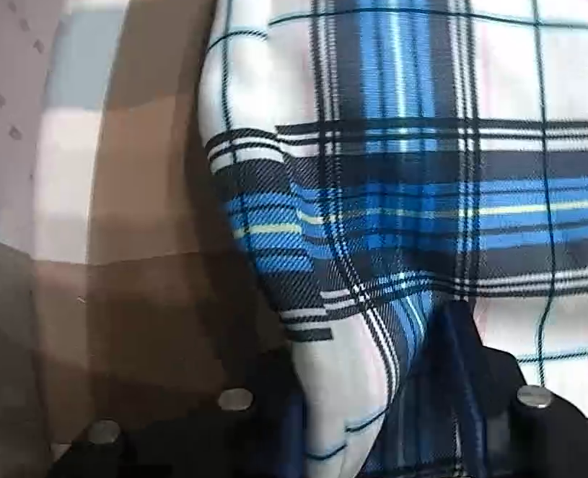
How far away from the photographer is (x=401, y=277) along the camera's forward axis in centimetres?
10.8

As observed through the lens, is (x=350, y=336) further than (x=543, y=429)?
Yes

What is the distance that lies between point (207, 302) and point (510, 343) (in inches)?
3.43

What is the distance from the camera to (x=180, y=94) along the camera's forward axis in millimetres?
155

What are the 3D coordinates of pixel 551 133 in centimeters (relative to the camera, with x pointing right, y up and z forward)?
(7.0, 2.9, 10.5)

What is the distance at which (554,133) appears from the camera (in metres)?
0.105

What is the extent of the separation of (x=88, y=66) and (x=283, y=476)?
17.8 cm

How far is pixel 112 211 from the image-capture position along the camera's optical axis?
14.7 cm

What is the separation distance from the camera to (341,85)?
11.2 cm

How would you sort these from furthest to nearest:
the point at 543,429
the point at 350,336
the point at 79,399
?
the point at 79,399, the point at 350,336, the point at 543,429

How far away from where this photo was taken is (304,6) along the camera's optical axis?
0.117 metres

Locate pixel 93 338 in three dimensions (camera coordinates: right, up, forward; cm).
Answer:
(-6.8, -3.3, 13.5)

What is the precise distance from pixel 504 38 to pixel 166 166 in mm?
115

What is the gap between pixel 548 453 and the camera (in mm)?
57

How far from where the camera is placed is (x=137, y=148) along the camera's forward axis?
15.2 cm

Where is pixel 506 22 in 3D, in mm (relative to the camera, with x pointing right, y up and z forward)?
(58, 62, 105)

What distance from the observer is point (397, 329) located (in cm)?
10.3

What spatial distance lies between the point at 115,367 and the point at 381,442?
0.276ft

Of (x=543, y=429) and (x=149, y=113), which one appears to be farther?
(x=149, y=113)

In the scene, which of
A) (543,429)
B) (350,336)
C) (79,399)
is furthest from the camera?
(79,399)

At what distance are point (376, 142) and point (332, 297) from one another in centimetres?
4.1

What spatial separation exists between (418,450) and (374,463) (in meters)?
0.012
